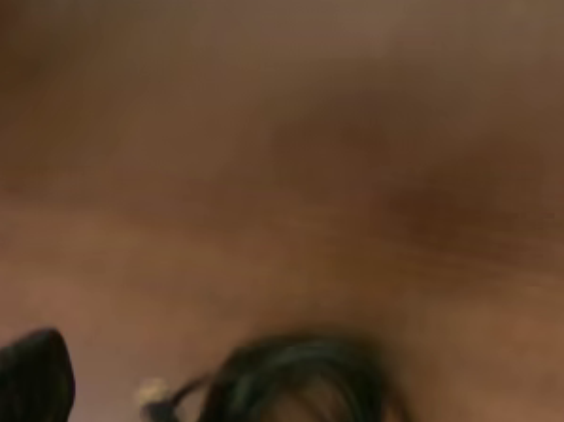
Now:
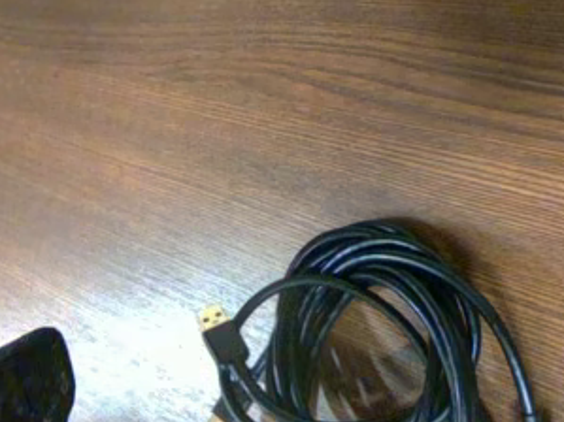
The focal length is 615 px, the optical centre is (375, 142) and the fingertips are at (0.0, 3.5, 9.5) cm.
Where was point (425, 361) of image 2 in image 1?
out of view
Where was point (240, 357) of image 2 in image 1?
out of view
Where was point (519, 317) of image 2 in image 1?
[418, 410]
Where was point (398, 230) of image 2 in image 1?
[324, 340]
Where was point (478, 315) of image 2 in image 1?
[388, 407]
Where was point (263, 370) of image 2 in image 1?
out of view
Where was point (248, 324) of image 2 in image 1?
[181, 405]
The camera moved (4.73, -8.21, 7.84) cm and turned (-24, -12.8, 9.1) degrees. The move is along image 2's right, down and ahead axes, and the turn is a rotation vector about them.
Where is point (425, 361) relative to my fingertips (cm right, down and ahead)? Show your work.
Same point in image 1: out of view, so can't triangulate
Depth by eye ~ 26.3 cm
Right of the camera = (x - centre x) * depth / focal length = (425 - 375) * 26.3 / 615 = 2.1 cm
Down from the camera = (y - centre y) * depth / focal length = (361 - 142) * 26.3 / 615 = 9.4 cm
Offset = (right, down, depth) - fingertips = (2.1, 9.4, 26.3) - (0.0, 3.5, 9.5) = (2.1, 5.9, 16.8) cm
Is that point where the fingertips would close? no
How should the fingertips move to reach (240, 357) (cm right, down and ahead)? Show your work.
Same point in image 1: out of view, so can't triangulate
Depth by eye ~ 27.4 cm
Right of the camera = (x - centre x) * depth / focal length = (240 - 375) * 27.4 / 615 = -6.0 cm
Down from the camera = (y - centre y) * depth / focal length = (357 - 142) * 27.4 / 615 = 9.6 cm
Offset = (right, down, depth) - fingertips = (-6.0, 9.6, 27.4) - (0.0, 3.5, 9.5) = (-6.0, 6.1, 17.9) cm
Is that point where the fingertips would close? no
